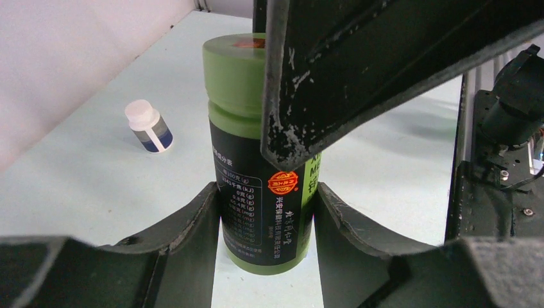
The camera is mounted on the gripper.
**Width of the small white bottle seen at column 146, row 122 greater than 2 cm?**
Yes

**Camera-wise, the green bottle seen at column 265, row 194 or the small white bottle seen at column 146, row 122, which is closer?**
The green bottle

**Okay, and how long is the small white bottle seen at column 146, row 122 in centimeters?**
9 cm

